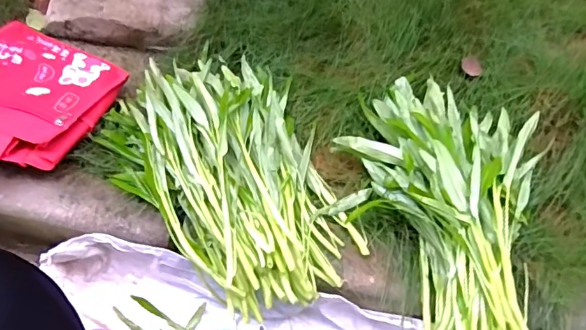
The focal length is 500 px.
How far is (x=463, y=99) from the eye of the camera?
95.3 centimetres

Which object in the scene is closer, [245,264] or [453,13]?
[245,264]

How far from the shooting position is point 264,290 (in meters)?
0.69

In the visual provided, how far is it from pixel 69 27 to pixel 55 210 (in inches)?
17.20

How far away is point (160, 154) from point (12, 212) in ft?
0.81

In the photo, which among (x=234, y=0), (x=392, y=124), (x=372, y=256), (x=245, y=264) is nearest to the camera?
(x=245, y=264)

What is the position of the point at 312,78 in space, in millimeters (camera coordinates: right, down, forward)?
(33, -156, 922)

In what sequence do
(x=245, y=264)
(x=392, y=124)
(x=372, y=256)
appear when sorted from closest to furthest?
(x=245, y=264), (x=372, y=256), (x=392, y=124)

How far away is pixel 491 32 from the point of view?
3.520 feet

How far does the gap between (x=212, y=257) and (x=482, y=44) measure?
0.72 metres

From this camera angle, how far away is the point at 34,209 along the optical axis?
0.72 m

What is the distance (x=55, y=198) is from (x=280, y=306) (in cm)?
38.5

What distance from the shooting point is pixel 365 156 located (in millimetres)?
801

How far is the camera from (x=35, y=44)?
862 mm

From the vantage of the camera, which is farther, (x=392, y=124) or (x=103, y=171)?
(x=392, y=124)

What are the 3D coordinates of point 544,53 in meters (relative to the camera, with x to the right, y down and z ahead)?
(0.466, -0.206, 1.004)

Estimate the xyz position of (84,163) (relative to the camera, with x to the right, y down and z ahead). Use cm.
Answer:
(-33.5, -0.3, 76.5)

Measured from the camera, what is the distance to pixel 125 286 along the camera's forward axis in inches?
31.71

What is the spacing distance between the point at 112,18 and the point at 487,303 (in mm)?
809

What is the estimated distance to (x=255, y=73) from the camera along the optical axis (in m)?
0.91

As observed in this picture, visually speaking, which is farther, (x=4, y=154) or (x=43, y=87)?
(x=43, y=87)

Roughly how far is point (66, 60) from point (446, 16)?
72.6cm

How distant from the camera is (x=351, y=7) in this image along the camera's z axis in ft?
3.42
